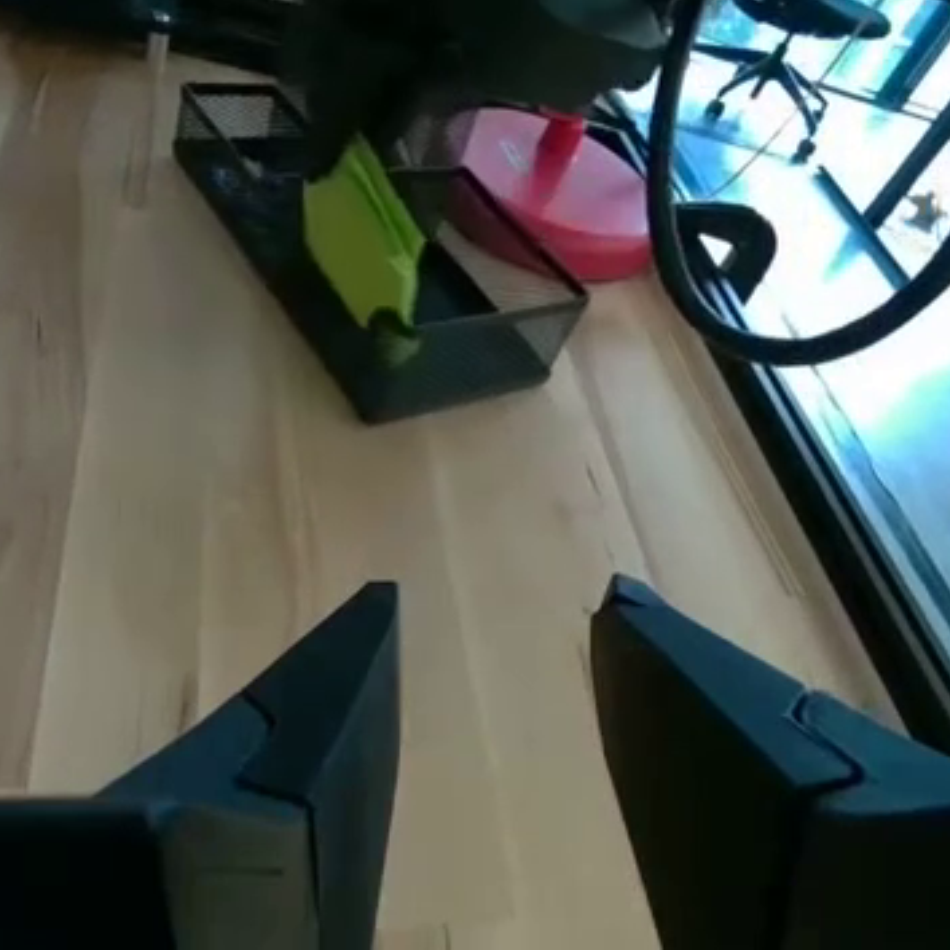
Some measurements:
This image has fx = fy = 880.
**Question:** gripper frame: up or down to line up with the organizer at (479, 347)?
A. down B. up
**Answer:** A

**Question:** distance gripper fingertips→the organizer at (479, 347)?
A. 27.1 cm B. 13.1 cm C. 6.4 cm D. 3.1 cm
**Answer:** A

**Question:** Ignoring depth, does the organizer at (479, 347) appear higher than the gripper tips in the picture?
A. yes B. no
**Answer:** A

